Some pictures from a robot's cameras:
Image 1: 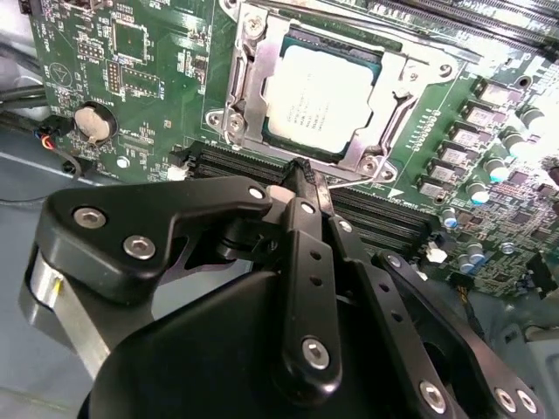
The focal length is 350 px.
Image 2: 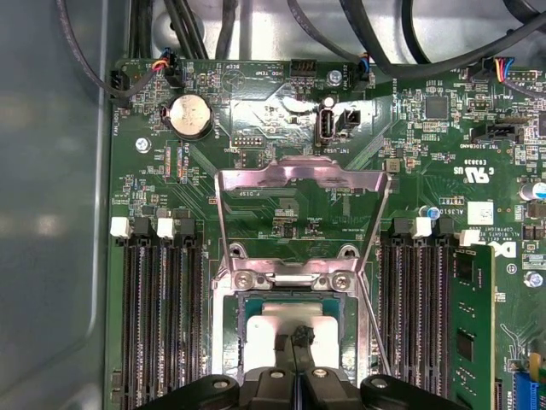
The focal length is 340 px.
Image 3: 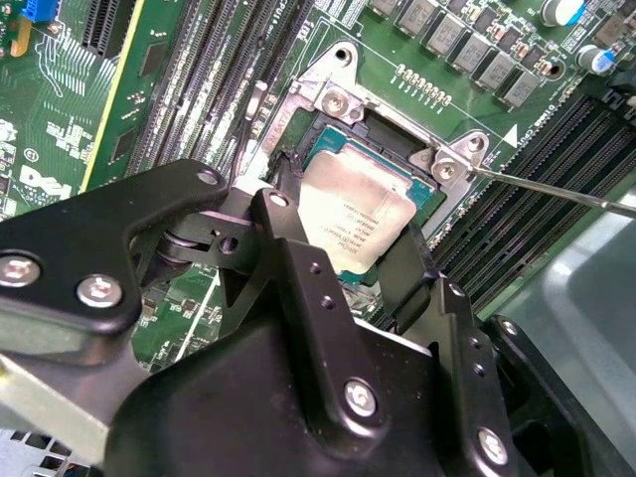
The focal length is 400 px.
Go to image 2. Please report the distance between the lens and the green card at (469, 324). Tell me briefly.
Maybe 14.7 cm.
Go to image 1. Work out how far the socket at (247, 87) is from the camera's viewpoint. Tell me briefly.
Its depth is about 16.1 cm.
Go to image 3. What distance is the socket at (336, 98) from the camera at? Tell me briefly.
The camera is 13.0 cm from the socket at (336, 98).
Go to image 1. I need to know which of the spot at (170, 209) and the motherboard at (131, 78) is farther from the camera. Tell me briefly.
the motherboard at (131, 78)
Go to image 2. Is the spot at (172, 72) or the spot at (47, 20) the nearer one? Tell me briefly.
Looks like the spot at (47, 20).
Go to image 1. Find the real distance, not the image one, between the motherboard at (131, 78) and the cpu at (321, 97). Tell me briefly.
Looks like 9.9 cm.
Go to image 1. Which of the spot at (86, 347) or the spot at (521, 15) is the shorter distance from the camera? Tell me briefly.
The nearer one is the spot at (86, 347).
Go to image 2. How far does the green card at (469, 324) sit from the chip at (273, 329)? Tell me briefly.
Best guess: 8.7 cm.
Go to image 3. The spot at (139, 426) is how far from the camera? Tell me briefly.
Roughly 5.3 cm from the viewpoint.
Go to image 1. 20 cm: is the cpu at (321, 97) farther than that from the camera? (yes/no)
No.
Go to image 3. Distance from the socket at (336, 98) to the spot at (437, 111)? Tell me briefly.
About 3.6 cm, straight-line.
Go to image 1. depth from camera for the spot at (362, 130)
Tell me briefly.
Maybe 16.2 cm.
